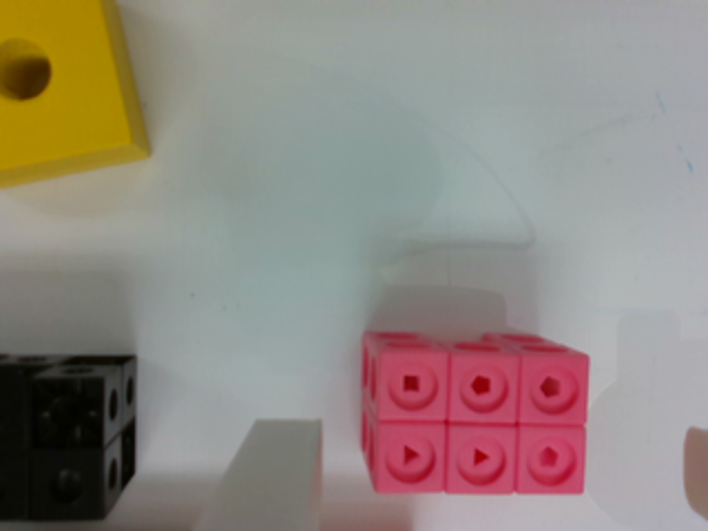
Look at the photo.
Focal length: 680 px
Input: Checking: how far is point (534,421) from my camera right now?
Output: Approx. 187 millimetres
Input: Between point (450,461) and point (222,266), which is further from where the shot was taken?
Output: Point (222,266)
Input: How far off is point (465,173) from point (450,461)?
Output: Approx. 93 millimetres
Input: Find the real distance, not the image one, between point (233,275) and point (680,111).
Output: Approx. 159 millimetres
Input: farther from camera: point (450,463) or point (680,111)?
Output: Point (680,111)
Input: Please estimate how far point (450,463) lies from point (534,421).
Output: Approx. 26 millimetres
